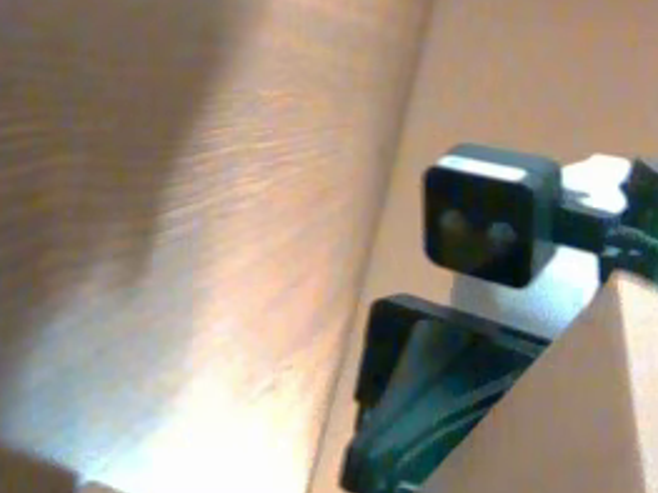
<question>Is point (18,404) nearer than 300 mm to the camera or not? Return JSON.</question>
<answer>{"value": true}</answer>
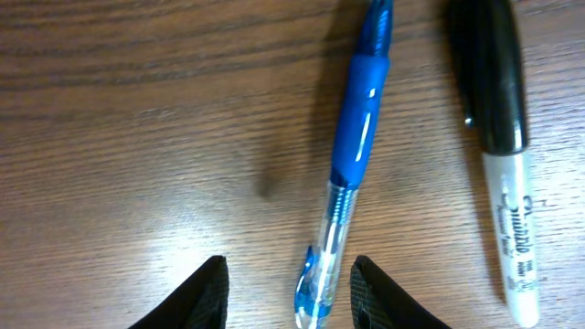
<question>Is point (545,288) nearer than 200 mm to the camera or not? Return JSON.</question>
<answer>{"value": true}</answer>
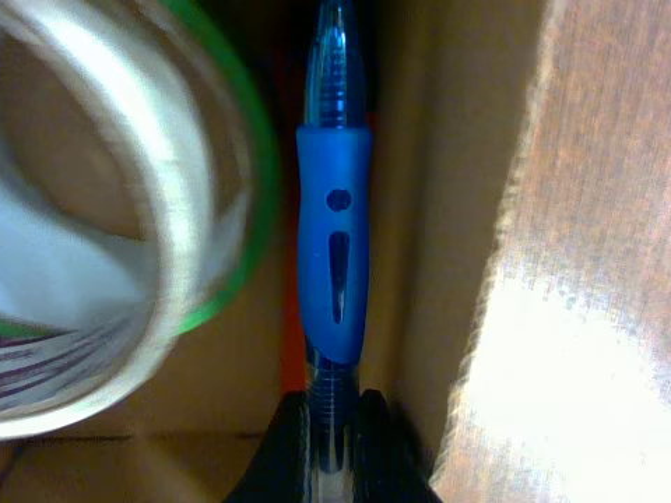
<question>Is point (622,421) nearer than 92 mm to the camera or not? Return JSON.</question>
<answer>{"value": false}</answer>
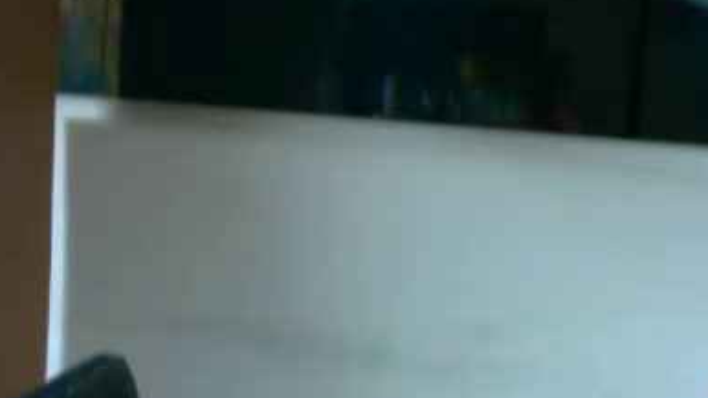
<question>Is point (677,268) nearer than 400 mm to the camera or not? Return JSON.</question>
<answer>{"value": false}</answer>
